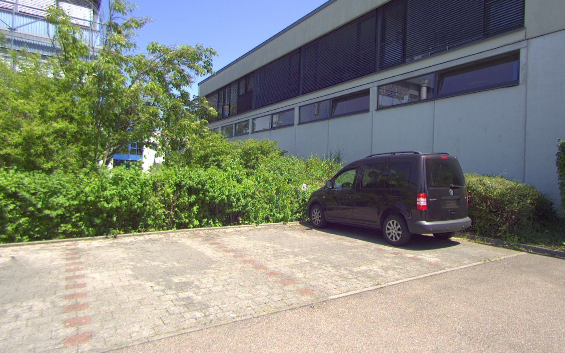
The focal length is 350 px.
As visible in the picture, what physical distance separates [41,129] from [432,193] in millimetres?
8086

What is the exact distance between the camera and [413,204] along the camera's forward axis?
672 cm

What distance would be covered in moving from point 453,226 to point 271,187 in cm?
496

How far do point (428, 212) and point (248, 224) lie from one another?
4.51 m

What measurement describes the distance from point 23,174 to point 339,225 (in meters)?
7.13

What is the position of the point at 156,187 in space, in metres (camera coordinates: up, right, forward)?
(-0.23, -2.96, 8.39)

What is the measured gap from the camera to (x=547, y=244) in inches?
255

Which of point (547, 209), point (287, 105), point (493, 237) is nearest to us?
point (493, 237)

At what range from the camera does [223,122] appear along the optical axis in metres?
27.9

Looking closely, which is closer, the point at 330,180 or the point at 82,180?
the point at 82,180

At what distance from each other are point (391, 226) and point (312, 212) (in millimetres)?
2747

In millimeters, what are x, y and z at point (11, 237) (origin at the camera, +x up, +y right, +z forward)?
(-1134, -5216, 7029)

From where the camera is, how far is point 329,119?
54.0ft

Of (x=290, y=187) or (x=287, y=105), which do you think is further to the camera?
(x=287, y=105)

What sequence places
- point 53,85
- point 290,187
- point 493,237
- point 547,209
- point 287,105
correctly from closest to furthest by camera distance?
point 493,237
point 547,209
point 53,85
point 290,187
point 287,105

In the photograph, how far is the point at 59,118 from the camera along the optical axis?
8.55 meters

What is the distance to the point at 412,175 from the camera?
6731 millimetres

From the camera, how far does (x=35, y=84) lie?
7.94 m

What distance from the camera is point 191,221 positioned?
870 centimetres

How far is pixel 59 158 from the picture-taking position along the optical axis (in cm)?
846

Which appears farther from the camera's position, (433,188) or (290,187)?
(290,187)

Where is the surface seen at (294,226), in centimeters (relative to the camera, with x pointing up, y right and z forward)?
(-123, 31, 910)

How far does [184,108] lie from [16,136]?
4879 millimetres
